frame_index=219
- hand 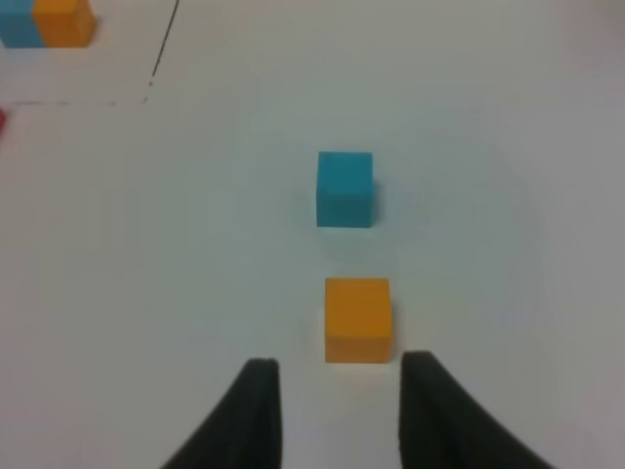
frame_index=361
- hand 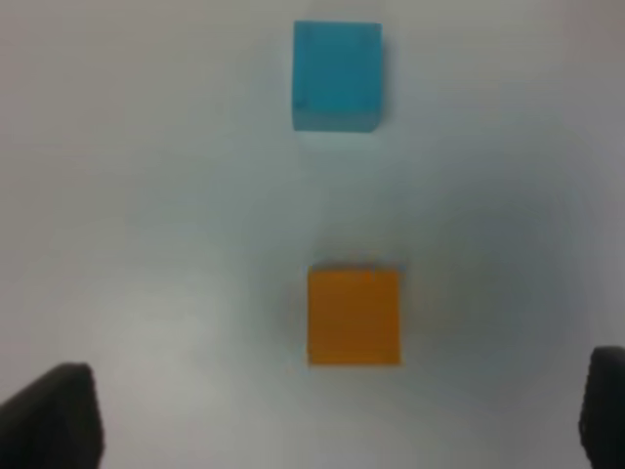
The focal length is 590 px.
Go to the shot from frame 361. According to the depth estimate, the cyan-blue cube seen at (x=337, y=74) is 0.256 meters from the camera.
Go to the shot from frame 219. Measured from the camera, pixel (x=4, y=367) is 0.367 meters away.
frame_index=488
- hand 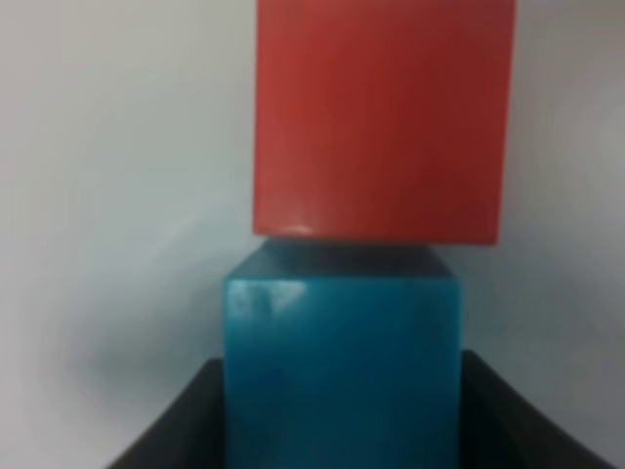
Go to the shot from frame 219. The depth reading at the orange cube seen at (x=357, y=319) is 0.350 meters.
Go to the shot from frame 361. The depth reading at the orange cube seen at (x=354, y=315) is 0.251 meters.
